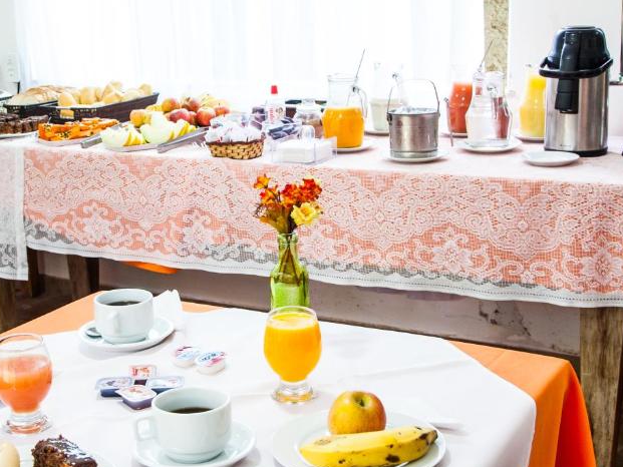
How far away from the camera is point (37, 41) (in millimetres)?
3799

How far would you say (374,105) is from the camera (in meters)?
2.89

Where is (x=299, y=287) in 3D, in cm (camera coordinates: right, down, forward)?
(-2, 7, 132)

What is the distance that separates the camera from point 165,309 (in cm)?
146

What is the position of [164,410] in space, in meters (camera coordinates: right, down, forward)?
(-0.15, 0.18, 0.99)

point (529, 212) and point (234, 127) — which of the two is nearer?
point (529, 212)

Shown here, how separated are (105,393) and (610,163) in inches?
62.5

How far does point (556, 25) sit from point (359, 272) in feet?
3.08

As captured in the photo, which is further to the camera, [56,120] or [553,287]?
[56,120]

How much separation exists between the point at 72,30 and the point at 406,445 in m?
3.09

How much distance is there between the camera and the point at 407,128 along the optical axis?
2439 millimetres

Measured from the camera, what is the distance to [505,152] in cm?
255

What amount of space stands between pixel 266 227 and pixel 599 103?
35.0 inches

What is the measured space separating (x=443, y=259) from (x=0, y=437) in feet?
4.81

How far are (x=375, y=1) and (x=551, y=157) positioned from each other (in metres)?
0.94

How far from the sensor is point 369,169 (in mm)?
2407

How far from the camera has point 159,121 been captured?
112 inches

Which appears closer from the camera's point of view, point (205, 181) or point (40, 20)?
point (205, 181)

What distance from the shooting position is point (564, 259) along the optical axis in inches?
87.8

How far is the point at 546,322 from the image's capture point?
2864 millimetres

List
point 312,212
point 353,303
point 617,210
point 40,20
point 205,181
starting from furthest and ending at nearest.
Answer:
point 40,20, point 353,303, point 205,181, point 617,210, point 312,212

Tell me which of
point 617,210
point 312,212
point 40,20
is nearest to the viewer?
point 312,212

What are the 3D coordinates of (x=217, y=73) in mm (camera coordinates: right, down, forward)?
(-336, -569, 3420)
